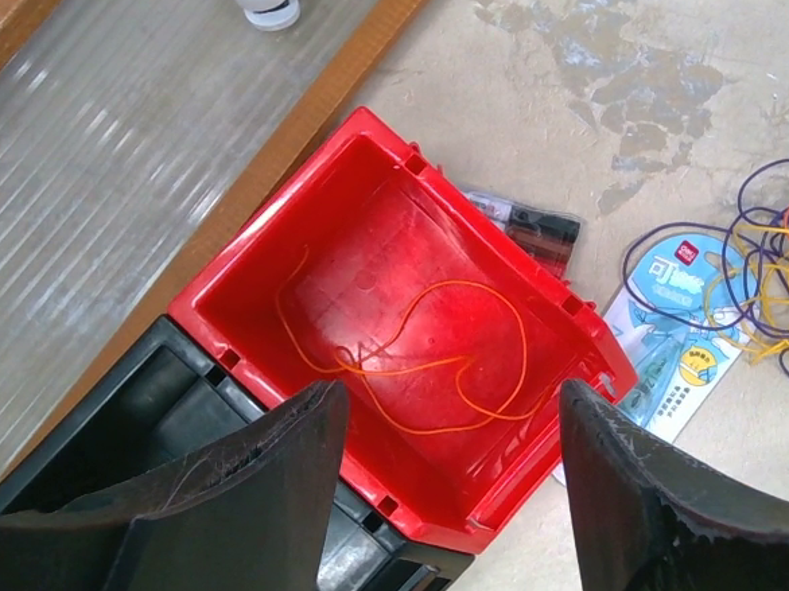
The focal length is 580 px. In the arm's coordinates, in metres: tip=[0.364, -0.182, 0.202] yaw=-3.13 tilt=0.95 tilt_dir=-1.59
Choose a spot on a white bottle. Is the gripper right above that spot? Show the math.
White bottle: at (264, 7)
Where the gripper would land: (448, 376)
Error right in the picture ≈ -0.099 m
Error up in the picture ≈ 0.190 m
Picture right, in the arm's axes = (cos(yaw), sin(yaw)) = (cos(-3.13), sin(-3.13)) = (-1.000, -0.012)
Picture up, in the arm's axes = (-sin(yaw), cos(yaw)) = (0.012, -1.000)
Move = error right × picture right + error up × picture up = -0.099 × (-1.000, -0.012) + 0.190 × (0.012, -1.000) = (0.101, -0.189) m
Target = tip + move = (0.364, -0.182) + (0.101, -0.189) = (0.465, -0.371) m
Length of the move = √(0.101² + (-0.189)²) = 0.214 m
Lined up (within 0.02 m)? 0.214 ≥ 0.02, so no
